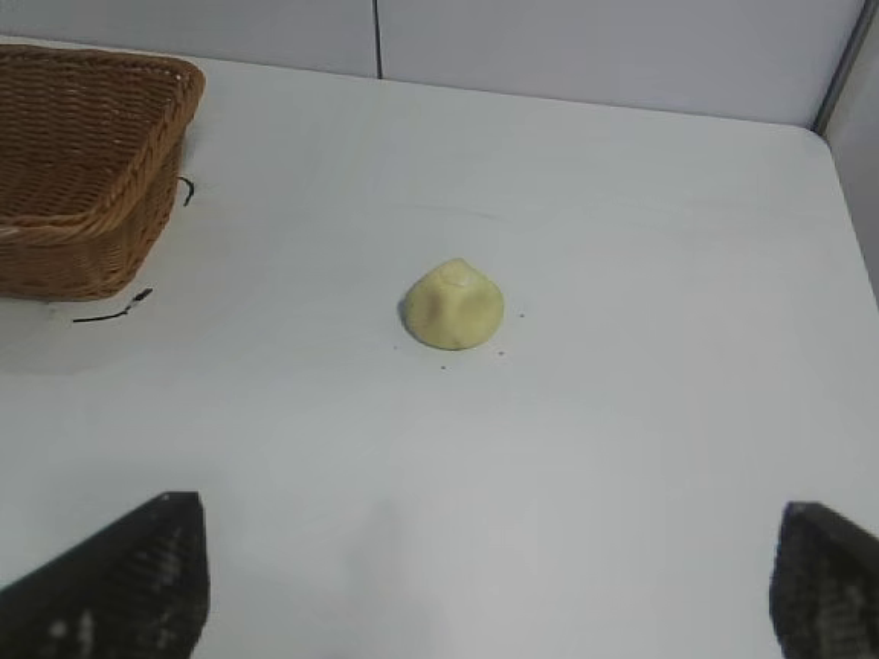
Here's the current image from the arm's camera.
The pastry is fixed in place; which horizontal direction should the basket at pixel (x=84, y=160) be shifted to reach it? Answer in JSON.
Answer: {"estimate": "right"}
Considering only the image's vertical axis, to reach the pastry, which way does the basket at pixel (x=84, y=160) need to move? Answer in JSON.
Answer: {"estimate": "down"}
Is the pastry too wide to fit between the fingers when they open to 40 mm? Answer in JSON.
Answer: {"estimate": true}
